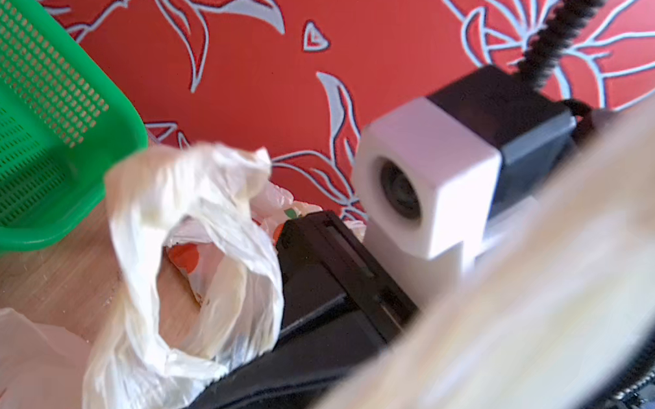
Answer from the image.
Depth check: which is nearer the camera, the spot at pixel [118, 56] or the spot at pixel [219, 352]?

the spot at pixel [219, 352]

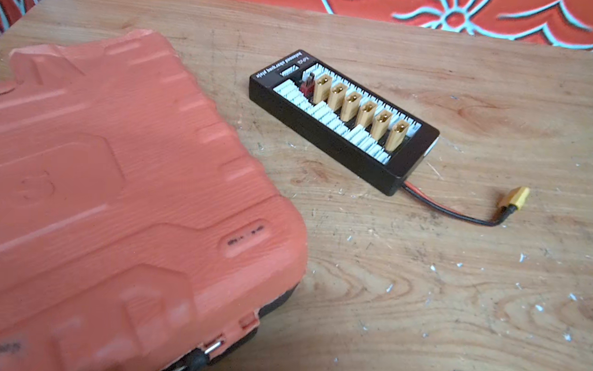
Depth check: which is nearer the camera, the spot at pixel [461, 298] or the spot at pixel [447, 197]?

the spot at pixel [461, 298]

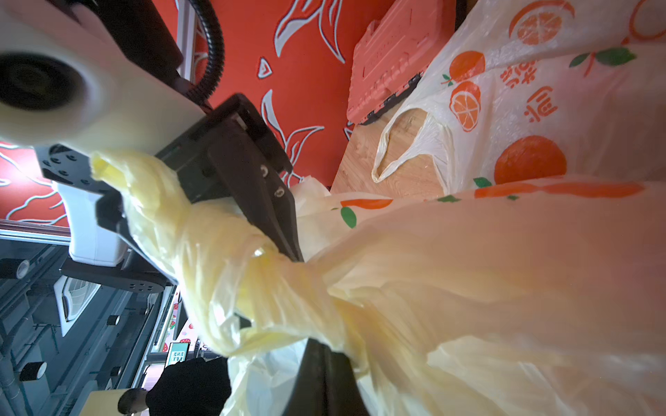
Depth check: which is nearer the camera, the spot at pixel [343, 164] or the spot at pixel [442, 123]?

the spot at pixel [442, 123]

